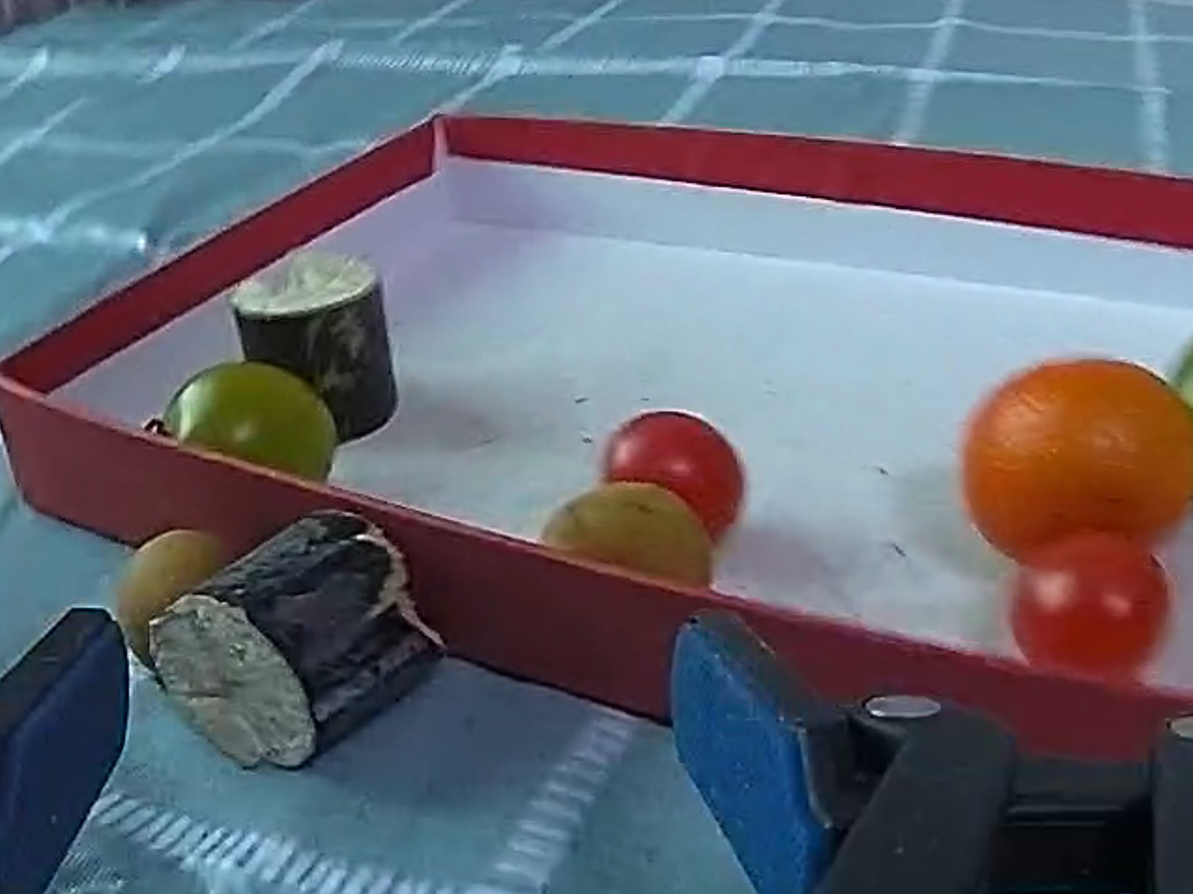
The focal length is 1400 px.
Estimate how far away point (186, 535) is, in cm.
24.9
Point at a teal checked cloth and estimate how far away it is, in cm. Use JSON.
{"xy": [232, 893], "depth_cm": 19.5}
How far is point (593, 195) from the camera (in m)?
0.40
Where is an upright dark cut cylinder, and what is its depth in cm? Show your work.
Position in the image: (316, 335)
Endpoints: (292, 255), (351, 440)
Apparent size = √((351 - 292)² + (440 - 255)²) = 194 px
Real size ≈ 4.6 cm
Distance = focal length × real size / apparent size = 1400 × 4.6 / 194 = 33.2 cm
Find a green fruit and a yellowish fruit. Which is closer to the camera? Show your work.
Green fruit: at (255, 416), depth ≈ 27.7 cm
Yellowish fruit: at (629, 532), depth ≈ 22.6 cm
Compare the depths: 22.6 < 27.7
Closer: yellowish fruit
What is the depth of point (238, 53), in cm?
67.6
